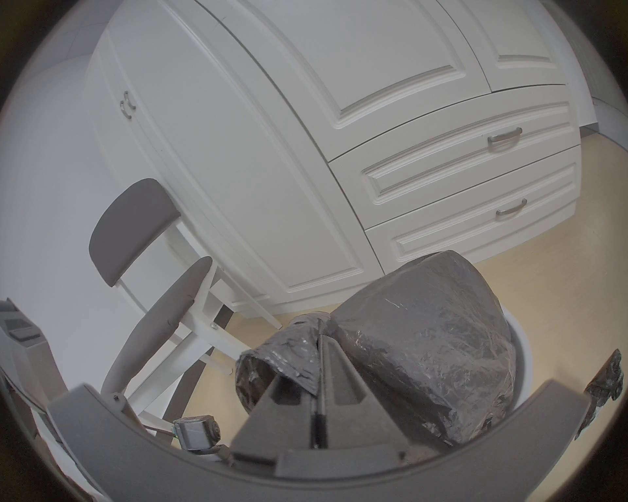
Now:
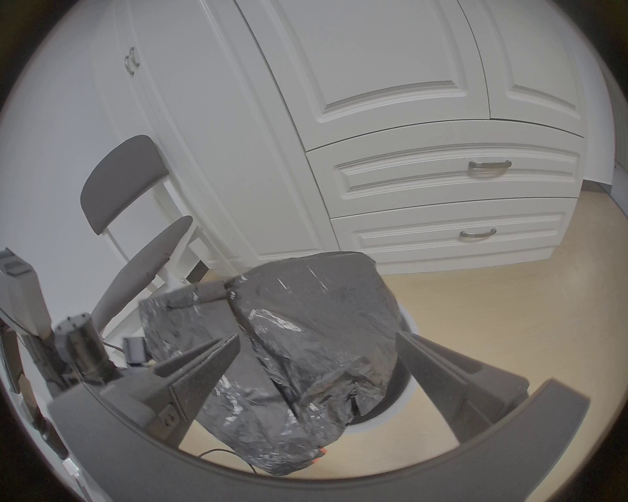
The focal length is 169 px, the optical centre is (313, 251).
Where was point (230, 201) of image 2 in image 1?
[250, 234]
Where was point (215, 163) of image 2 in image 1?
[229, 195]
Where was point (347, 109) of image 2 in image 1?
[362, 111]
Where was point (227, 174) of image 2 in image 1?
[244, 204]
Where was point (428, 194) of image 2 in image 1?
[458, 180]
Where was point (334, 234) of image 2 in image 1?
[371, 247]
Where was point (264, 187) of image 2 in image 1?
[286, 210]
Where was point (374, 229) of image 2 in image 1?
[412, 231]
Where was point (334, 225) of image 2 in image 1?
[369, 236]
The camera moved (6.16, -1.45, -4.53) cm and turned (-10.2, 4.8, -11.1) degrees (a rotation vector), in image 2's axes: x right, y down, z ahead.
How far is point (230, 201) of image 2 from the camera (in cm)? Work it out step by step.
In image 1: (250, 234)
Lens distortion: too large to triangulate
Depth ≈ 49.9 cm
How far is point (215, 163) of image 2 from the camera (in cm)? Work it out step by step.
In image 1: (229, 195)
Lens distortion: too large to triangulate
Depth ≈ 41.0 cm
